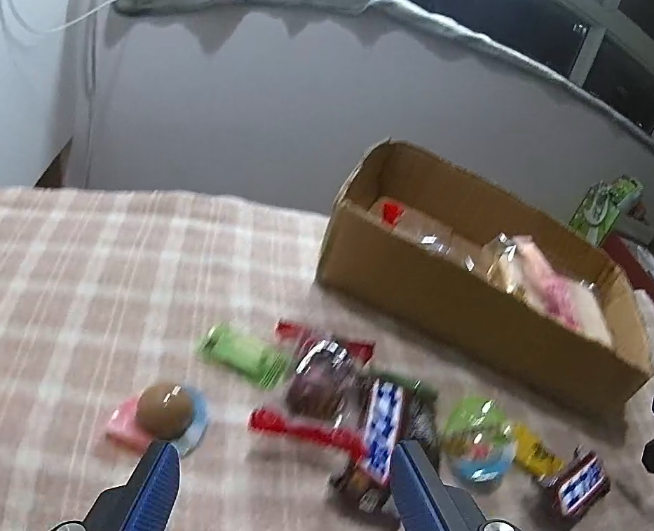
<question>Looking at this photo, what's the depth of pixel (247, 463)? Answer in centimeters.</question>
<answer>18.1 cm</answer>
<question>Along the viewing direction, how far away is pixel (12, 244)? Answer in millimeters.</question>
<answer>245 mm</answer>
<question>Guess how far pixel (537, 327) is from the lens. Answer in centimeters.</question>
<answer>24.7 cm</answer>
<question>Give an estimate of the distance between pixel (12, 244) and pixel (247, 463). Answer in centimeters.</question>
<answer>22.3 cm</answer>
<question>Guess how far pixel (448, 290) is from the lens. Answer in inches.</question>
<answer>10.2 in</answer>
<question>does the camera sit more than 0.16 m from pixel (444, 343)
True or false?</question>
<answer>true</answer>
